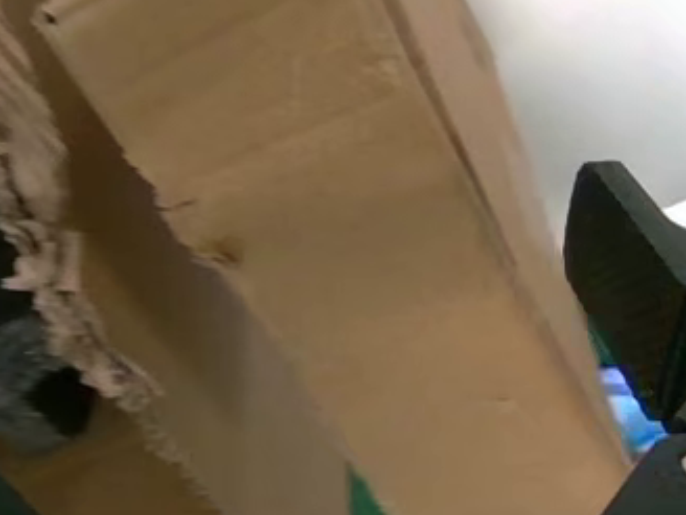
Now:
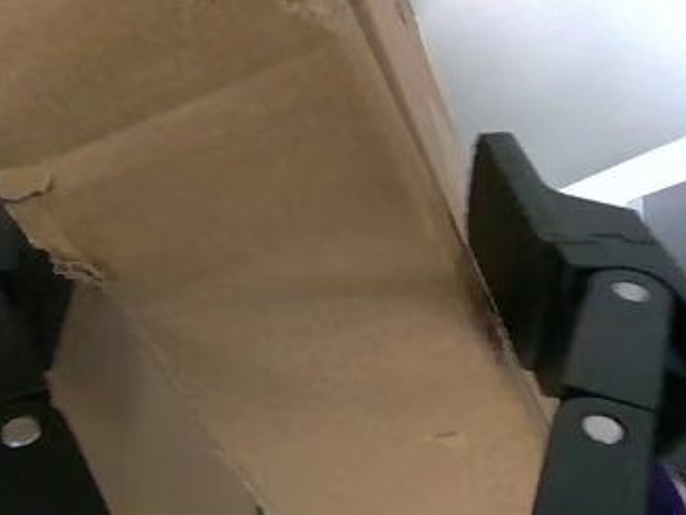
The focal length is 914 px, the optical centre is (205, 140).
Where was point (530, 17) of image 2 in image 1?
[611, 54]
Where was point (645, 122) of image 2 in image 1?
out of view
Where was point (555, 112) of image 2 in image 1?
[639, 142]
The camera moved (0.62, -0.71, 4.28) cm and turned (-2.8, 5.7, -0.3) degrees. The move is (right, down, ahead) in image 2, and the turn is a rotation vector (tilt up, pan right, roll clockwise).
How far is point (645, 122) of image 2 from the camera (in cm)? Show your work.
Same point in image 1: out of view, so can't triangulate
Depth ≈ 39.9 cm
